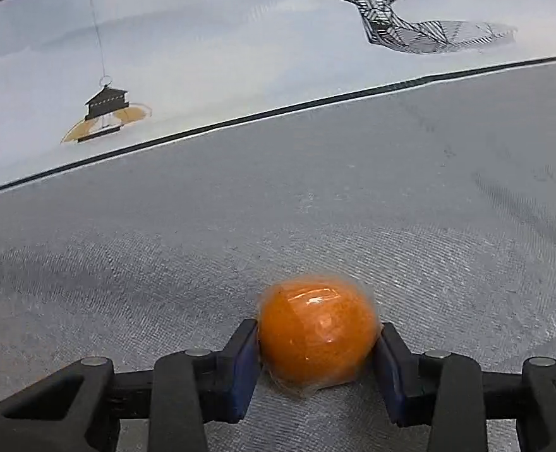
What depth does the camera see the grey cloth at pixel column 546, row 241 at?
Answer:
Depth: 17.3 cm.
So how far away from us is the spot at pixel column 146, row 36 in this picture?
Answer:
It's 34.3 cm away.
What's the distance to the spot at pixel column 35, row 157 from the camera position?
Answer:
It's 29.1 cm away.
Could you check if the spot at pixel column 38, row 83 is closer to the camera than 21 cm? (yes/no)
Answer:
no
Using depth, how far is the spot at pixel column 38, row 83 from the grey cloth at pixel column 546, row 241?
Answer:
The distance is about 36.2 cm.
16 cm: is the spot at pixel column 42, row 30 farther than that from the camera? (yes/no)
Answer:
yes
